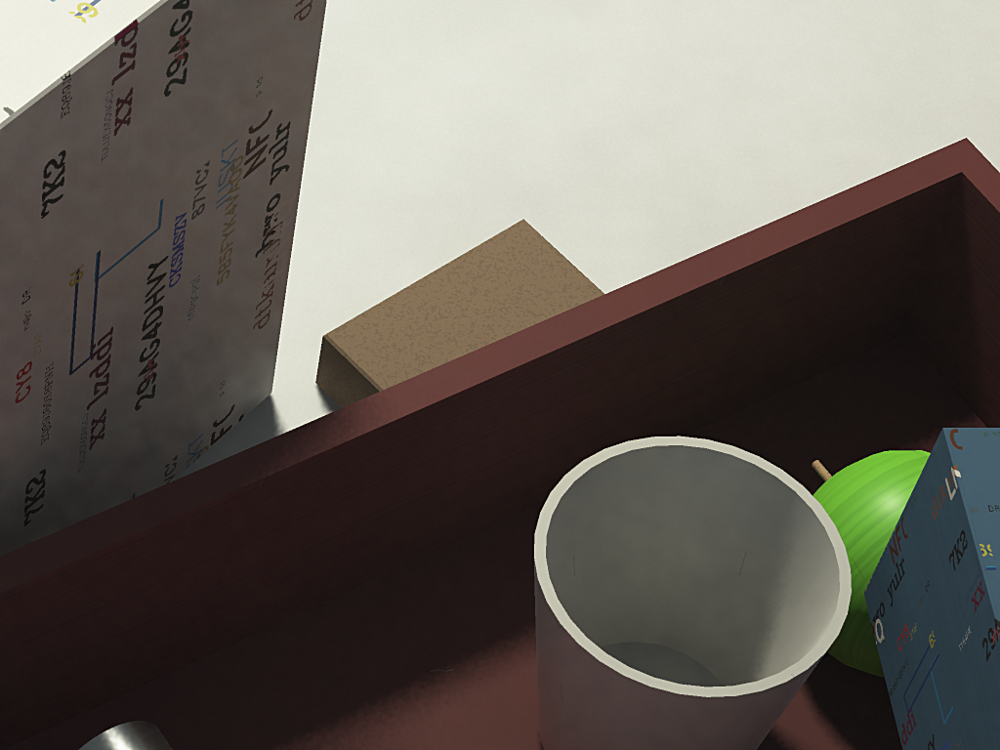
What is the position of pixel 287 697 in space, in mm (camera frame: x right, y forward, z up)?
(-57, 927, -86)

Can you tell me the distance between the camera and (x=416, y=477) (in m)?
0.928

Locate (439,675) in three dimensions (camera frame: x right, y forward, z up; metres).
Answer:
(-0.016, 0.938, -0.081)

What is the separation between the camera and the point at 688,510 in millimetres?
918

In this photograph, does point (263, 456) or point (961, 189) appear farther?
point (961, 189)

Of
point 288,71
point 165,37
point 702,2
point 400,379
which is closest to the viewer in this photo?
point 165,37

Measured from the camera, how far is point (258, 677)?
0.930 meters

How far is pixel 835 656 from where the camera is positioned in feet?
3.092

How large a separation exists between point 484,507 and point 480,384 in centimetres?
6.2

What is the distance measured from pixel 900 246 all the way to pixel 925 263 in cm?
2.0

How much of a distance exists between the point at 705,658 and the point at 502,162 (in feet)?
0.638

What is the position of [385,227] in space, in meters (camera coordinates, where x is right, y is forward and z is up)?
(-0.034, 1.043, 0.044)

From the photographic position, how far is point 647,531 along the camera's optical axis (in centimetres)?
92.2

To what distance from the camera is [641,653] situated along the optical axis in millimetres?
947

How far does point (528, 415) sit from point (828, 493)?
0.273ft

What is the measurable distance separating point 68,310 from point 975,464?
225 mm

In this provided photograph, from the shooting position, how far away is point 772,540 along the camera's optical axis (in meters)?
0.911

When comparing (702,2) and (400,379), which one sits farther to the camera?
(702,2)

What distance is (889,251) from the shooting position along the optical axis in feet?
3.264

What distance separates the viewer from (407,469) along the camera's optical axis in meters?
0.922

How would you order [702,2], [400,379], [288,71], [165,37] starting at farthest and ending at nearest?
[702,2] > [400,379] > [288,71] > [165,37]

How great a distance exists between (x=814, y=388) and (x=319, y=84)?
0.184 m
